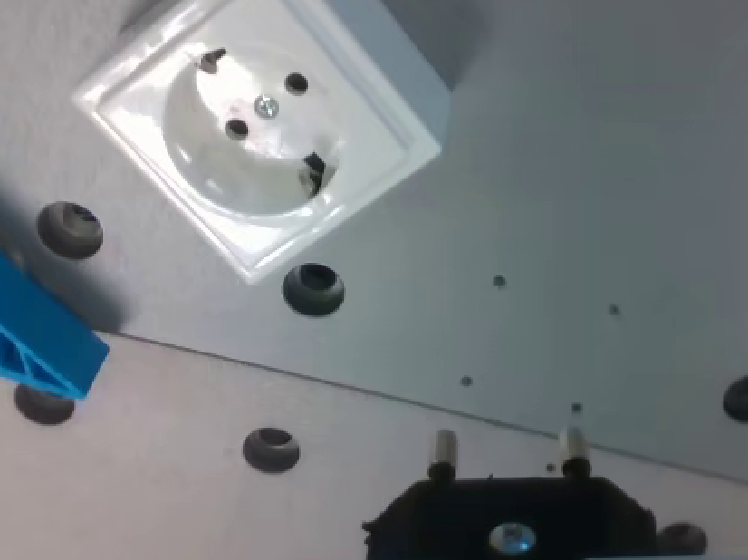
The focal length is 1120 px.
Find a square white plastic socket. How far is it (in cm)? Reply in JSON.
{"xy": [272, 96], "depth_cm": 26.4}
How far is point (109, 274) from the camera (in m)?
0.322
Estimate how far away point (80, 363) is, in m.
0.311
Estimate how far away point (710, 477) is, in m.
0.360
